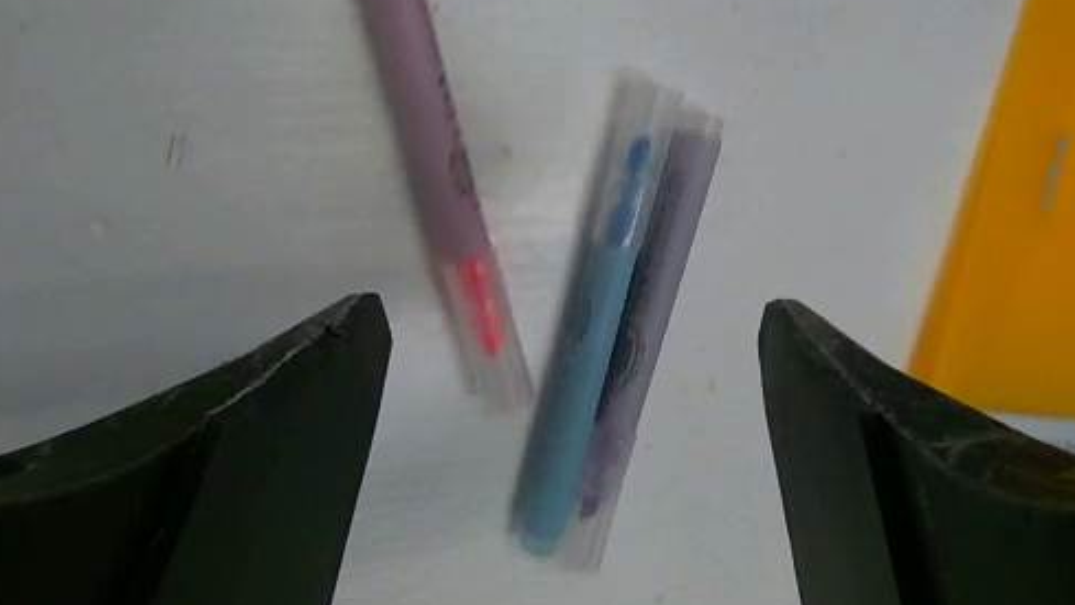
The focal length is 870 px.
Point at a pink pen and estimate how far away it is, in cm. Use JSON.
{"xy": [427, 144], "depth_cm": 17.8}
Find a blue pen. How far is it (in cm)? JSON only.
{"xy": [585, 346], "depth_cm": 20.8}
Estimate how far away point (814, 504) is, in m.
0.109
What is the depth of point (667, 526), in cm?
24.2
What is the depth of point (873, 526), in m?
0.085
